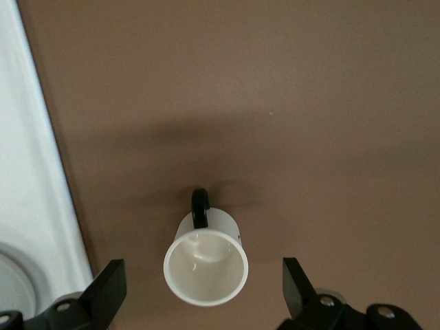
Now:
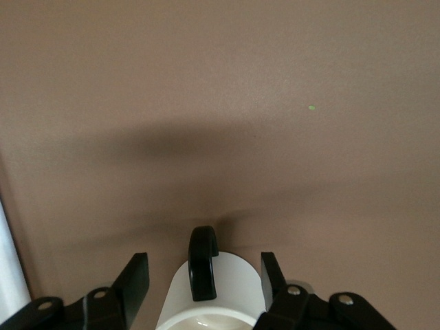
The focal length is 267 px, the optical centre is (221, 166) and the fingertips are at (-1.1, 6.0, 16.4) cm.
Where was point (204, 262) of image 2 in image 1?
[200, 207]
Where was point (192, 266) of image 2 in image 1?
[194, 209]
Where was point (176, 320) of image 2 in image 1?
[184, 236]
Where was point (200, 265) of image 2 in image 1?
[198, 210]
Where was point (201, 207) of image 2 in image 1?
[198, 178]
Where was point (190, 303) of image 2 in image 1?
[192, 229]
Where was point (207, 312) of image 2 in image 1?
[202, 232]
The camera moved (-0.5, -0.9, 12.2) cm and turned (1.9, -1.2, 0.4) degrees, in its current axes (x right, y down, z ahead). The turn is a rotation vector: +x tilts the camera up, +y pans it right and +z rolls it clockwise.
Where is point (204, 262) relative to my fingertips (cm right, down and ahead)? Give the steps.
In image 1: (200, 207)
Lens distortion: small
With the camera's turn undone = (200, 207) rotated by (-1.9, 1.2, -0.4) degrees = (206, 216)
Shift in y = 216 - 262 = -46 px
Pixels from centre = 216 - 166 = 50 px
Depth = (focal length * move down - pixels from centre * move ahead) / shift = (267 * (-0.9) - 50 * 12.2) / (-46) = (-240.3 - 610) / (-46) = -850.3 / (-46) = 18.5 cm
Right of the camera = (x - centre x) * depth / focal length = (204 - 221) * 18.5 / 267 = -1.2 cm
Down from the camera = (y - centre y) * depth / focal length = (262 - 166) * 18.5 / 267 = 6.7 cm
From the fingertips = (right, down, depth) - fingertips = (-1.2, 6.7, 18.5) - (-1.1, 6.0, 16.4) = (-0.1, 0.7, 2.1) cm
Would closing now pinch that exact spot? no
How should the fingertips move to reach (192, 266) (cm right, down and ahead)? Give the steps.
In image 1: (194, 209)
Lens distortion: small
With the camera's turn undone = (194, 209) rotated by (-1.9, 1.2, -0.4) degrees = (200, 218)
Shift in y = 218 - 266 = -48 px
Pixels from centre = 218 - 166 = 52 px
Depth = (focal length * move down - pixels from centre * move ahead) / shift = (267 * (-0.9) - 52 * 12.2) / (-48) = (-240.3 - 634.4) / (-48) = -874.7 / (-48) = 18.2 cm
Right of the camera = (x - centre x) * depth / focal length = (192 - 221) * 18.2 / 267 = -2.0 cm
Down from the camera = (y - centre y) * depth / focal length = (266 - 166) * 18.2 / 267 = 6.8 cm
From the fingertips = (right, down, depth) - fingertips = (-2.0, 6.8, 18.2) - (-1.1, 6.0, 16.4) = (-0.9, 0.8, 1.8) cm
Would closing now pinch that exact spot? no
